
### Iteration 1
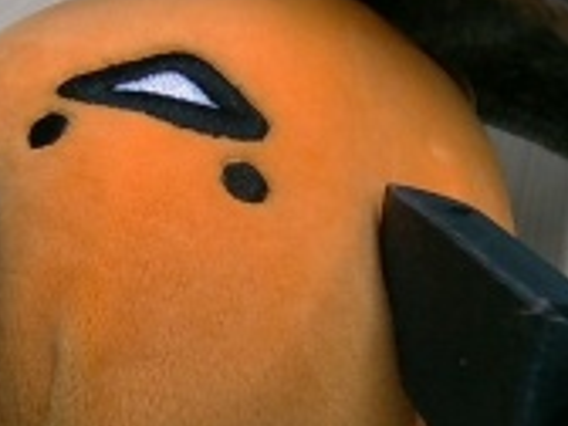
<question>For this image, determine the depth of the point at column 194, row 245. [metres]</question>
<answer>0.085</answer>
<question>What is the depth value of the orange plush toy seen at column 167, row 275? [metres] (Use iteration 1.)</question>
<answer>0.083</answer>

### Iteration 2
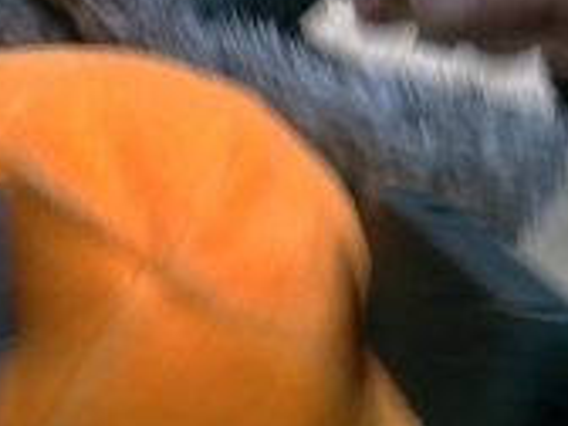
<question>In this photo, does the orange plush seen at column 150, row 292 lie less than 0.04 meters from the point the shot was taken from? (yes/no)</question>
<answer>no</answer>
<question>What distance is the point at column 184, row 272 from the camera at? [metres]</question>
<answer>0.088</answer>
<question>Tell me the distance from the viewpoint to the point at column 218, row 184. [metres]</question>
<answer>0.096</answer>
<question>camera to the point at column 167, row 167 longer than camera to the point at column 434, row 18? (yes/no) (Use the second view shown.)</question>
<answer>no</answer>

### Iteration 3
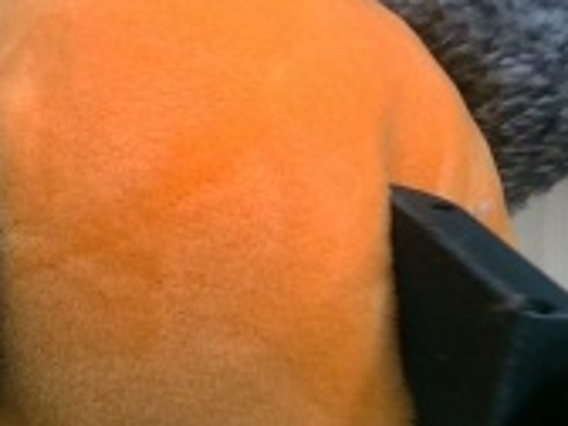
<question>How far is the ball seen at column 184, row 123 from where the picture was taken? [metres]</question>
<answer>0.084</answer>
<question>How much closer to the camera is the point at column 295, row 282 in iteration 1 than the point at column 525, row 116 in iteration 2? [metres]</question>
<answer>0.083</answer>
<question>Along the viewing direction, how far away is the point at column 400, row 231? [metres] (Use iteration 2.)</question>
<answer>0.096</answer>
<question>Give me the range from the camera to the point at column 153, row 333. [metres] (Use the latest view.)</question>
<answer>0.080</answer>
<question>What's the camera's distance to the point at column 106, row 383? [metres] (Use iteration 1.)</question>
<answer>0.078</answer>
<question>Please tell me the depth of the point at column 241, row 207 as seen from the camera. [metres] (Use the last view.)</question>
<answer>0.084</answer>
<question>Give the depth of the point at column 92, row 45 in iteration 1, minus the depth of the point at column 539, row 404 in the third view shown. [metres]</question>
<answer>0.020</answer>
